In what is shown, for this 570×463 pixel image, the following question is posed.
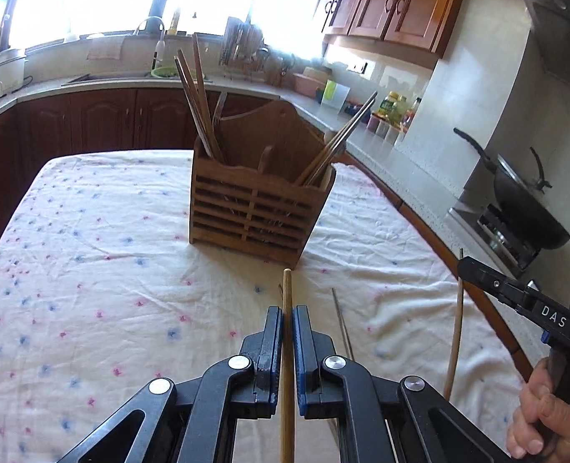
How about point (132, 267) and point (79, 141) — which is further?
point (79, 141)

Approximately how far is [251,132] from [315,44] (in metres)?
1.931

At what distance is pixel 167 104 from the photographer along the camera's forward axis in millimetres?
1021

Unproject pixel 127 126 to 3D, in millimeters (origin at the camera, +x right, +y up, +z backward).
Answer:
(-752, 518, -1000)

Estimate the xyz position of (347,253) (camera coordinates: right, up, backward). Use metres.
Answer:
(0.095, -0.033, -0.386)

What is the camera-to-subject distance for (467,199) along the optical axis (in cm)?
71.8

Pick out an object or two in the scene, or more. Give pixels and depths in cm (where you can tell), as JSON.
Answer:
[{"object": "wok", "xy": [518, 195]}, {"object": "wooden chopstick", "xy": [286, 391]}, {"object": "cloth-covered table", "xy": [88, 266], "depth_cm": 22.7}, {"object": "slatted wooden utensil holder", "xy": [262, 207], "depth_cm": 27.8}]

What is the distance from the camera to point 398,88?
1149 mm

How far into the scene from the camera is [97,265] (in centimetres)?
23.2

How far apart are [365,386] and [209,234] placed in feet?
0.889

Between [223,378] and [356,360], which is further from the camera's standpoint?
[356,360]

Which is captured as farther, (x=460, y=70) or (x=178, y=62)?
(x=460, y=70)

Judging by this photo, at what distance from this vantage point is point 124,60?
110.7 cm

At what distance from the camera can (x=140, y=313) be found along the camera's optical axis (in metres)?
0.212

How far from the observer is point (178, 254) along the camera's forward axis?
287 millimetres

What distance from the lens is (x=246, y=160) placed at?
0.303 meters

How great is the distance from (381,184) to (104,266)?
25.17 inches

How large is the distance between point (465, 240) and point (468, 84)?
0.612 metres
